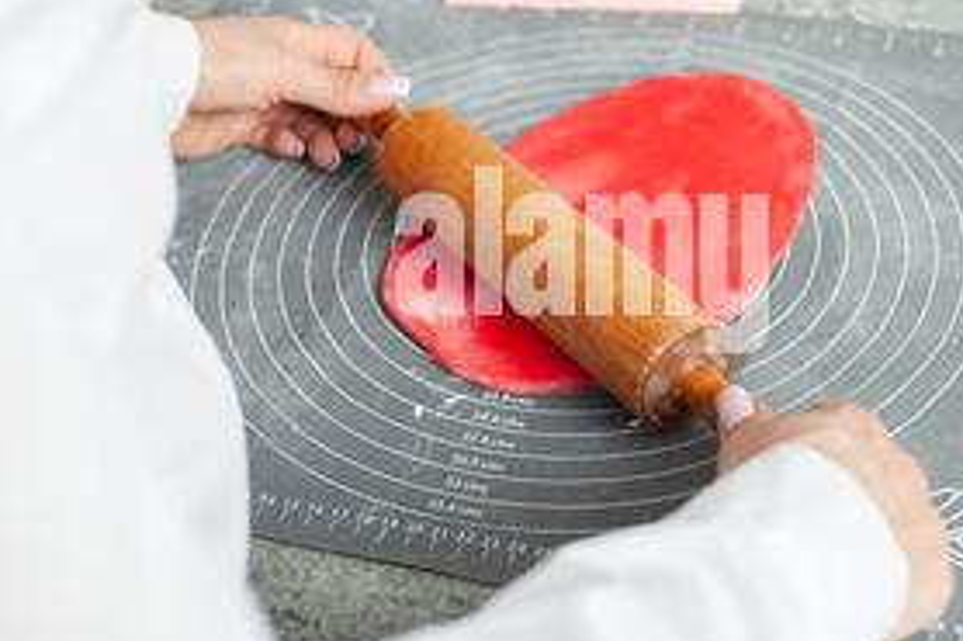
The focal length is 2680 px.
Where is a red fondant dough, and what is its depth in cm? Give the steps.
Location: (628, 164)
Edges: (420, 344), (791, 102)
Size in the image = √((791 - 420)² + (344 - 102)²) = 443 px
Real size ≈ 20.8 cm
Depth = focal length × real size / size in the image = 2680 × 20.8 / 443 = 125.8 cm
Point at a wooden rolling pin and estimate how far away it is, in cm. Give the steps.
Location: (594, 337)
Edges: (386, 112), (715, 403)
Size in the image = √((715 - 386)² + (403 - 112)²) = 439 px
Real size ≈ 18.3 cm
Depth = focal length × real size / size in the image = 2680 × 18.3 / 439 = 111.7 cm
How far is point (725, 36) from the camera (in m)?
1.348
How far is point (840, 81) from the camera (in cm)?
130.9
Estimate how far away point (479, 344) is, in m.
1.175
